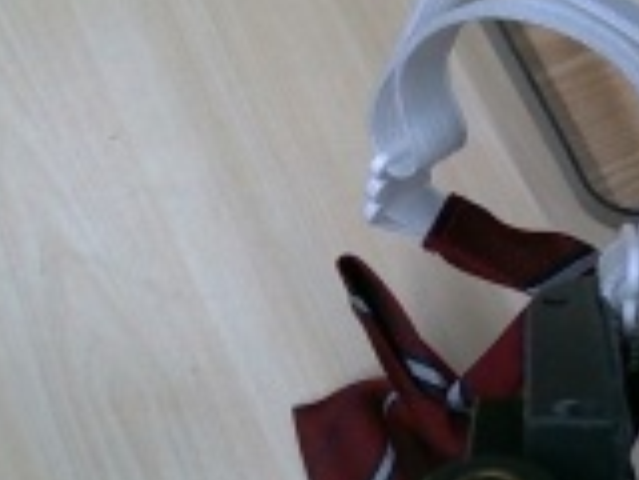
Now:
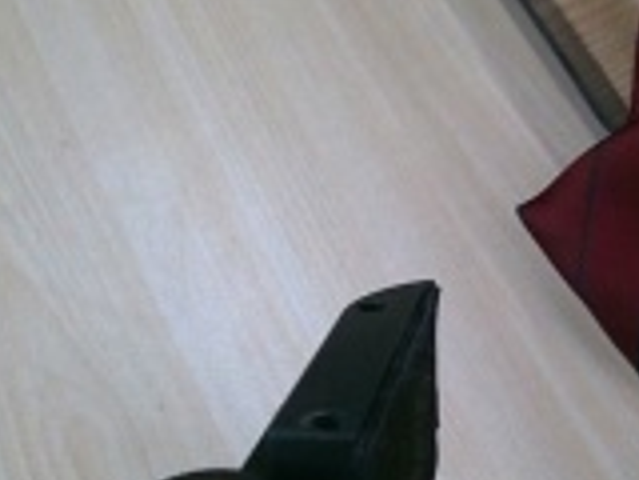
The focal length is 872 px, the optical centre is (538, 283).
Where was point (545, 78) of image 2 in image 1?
[533, 131]
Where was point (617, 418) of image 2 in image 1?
hidden
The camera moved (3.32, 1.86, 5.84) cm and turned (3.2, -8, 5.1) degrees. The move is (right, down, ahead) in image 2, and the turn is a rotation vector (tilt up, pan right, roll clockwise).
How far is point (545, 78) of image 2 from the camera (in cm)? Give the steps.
Match in image 1: (533, 131)
Lens distortion: small
With the camera's turn undone = (533, 131) rotated by (-3.2, 8, -5.1) degrees = (643, 175)
Shift in x = 643 - 545 = 98 px
Pixels from centre = 643 - 538 = 105 px
Depth = (focal length · move right - pixels from centre · move ahead) / shift = (872 · 3.32 - 105 · 5.84) / 98 = (2895.04 - 613.2) / 98 = 2281.84 / 98 = 23.3 cm
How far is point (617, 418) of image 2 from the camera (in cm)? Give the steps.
Match in image 1: hidden, so can't triangulate
Estimated depth ≈ 21.4 cm
